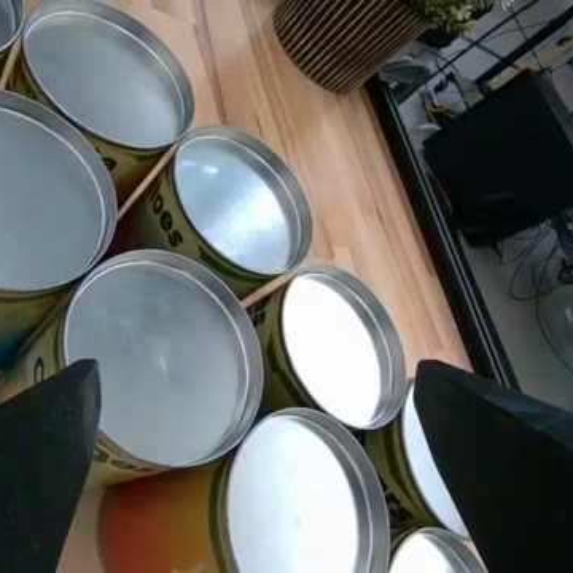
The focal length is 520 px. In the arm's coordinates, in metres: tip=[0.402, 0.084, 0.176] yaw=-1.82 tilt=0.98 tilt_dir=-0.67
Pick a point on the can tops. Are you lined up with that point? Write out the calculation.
Can tops: pixel (158, 350)
Where the gripper would land, going straight down: (160, 427)
Offset right in the picture ~ -0.002 m
Offset up in the picture ~ 0.023 m
Picture right, in the arm's axes = (cos(yaw), sin(yaw)) = (cos(-1.82), sin(-1.82)) = (-0.247, -0.969)
Picture up, in the arm's axes = (-sin(yaw), cos(yaw)) = (0.969, -0.247)
Move = offset right * picture right + offset up * picture up = -0.002 * (-0.247, -0.969) + 0.023 * (0.969, -0.247) = (0.023, -0.004) m
Target = tip + move = (0.402, 0.084) + (0.023, -0.004) = (0.425, 0.080) m
Distance to move = sqrt(0.023**2 + (-0.004)**2) = 0.023 m
Lined up (within 0.02 m)? 0.023 >= 0.02, so no
